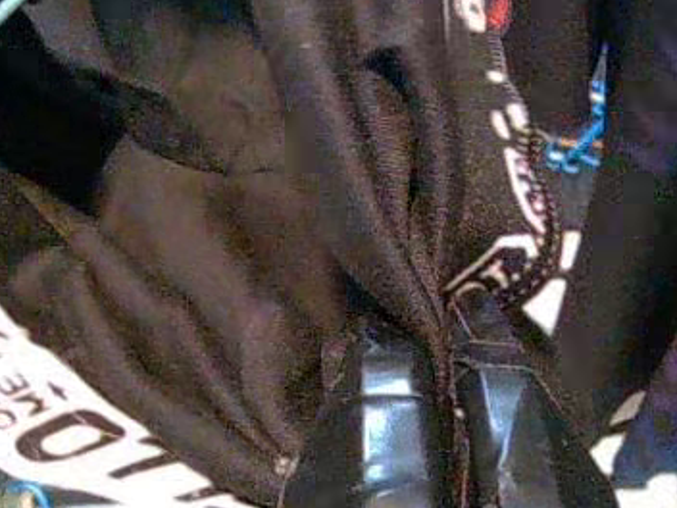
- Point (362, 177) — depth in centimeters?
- The depth is 10.6 cm.
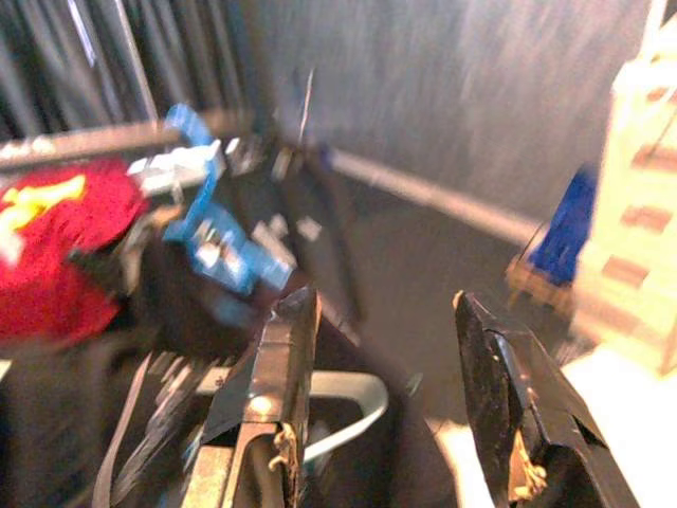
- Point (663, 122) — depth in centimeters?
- The depth is 91.9 cm.
